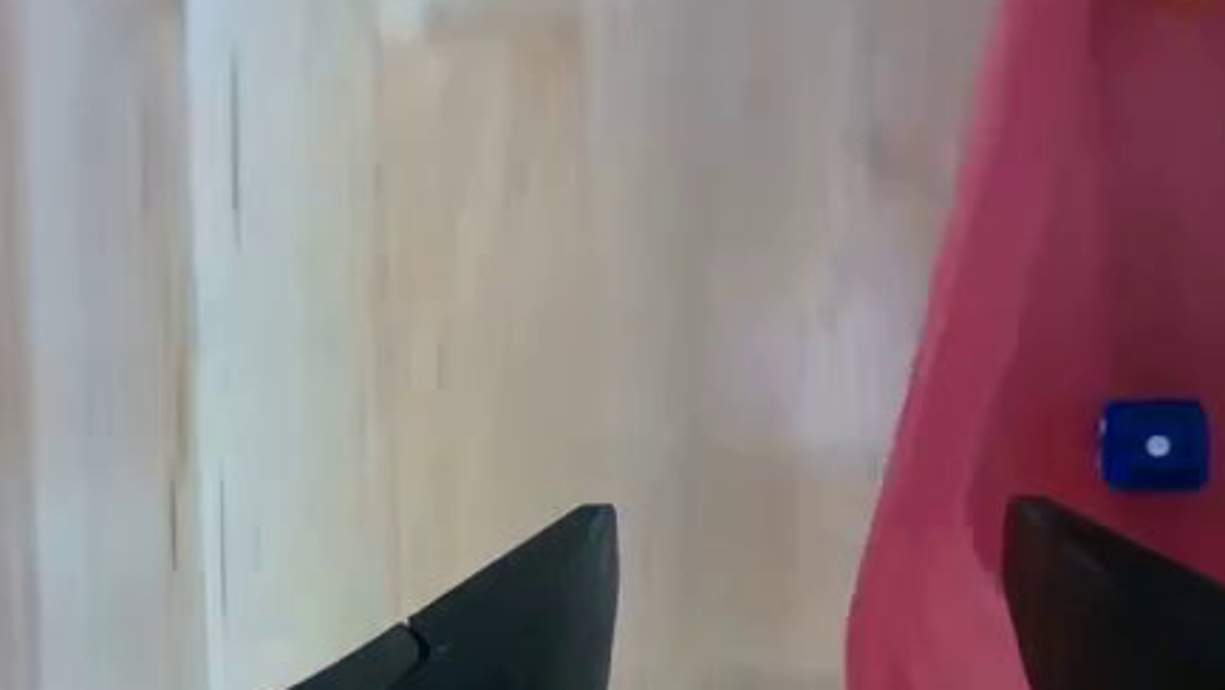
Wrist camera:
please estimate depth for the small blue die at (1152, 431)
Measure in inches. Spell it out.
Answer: five inches
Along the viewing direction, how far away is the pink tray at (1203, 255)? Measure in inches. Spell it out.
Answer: six inches
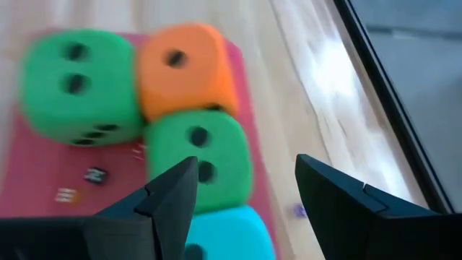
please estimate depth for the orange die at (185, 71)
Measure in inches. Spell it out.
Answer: seven inches
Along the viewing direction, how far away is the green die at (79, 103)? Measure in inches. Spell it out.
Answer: seven inches
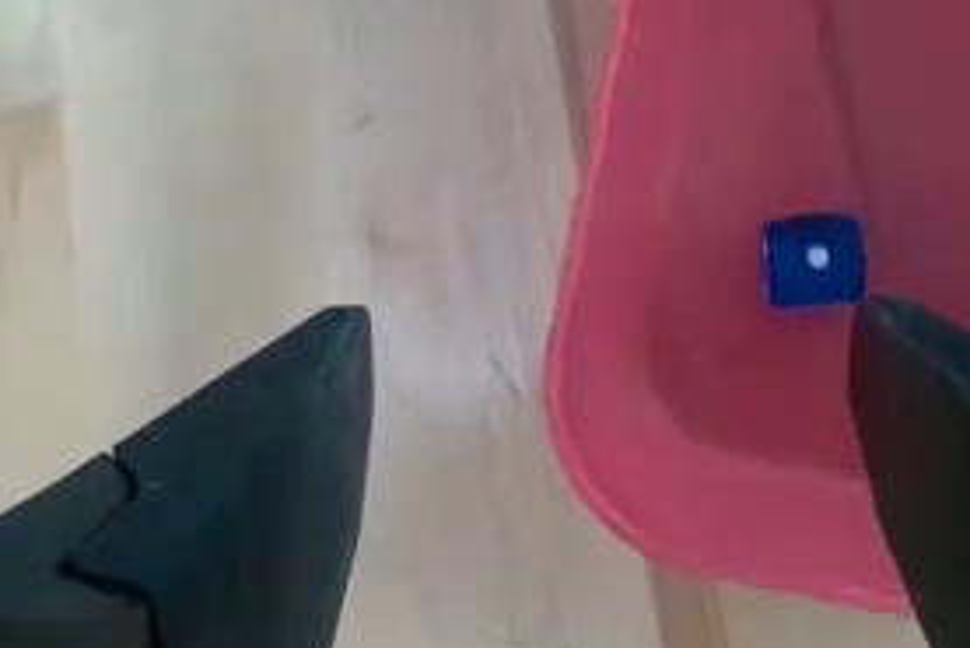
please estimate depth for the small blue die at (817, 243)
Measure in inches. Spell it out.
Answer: seven inches
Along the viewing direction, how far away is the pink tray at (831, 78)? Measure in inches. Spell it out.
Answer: seven inches
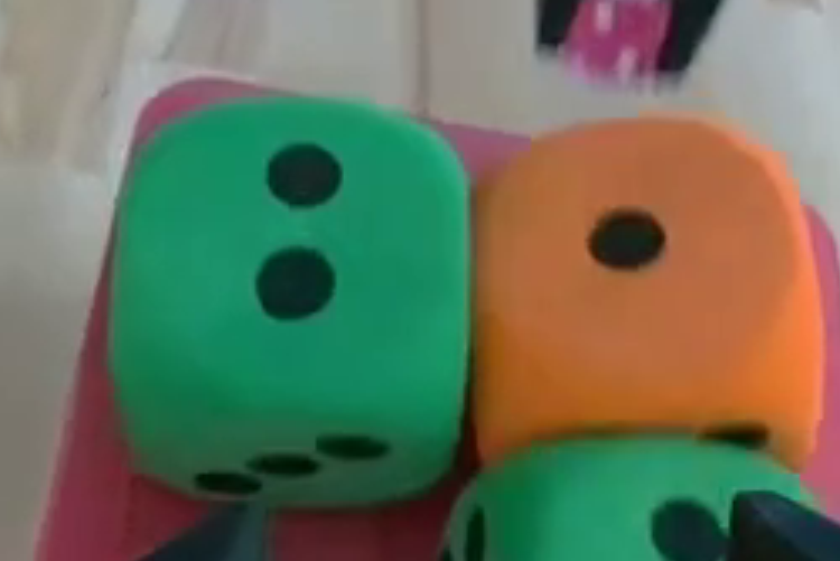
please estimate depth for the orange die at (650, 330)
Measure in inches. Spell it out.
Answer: nine inches
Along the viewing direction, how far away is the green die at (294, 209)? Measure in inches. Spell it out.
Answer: nine inches
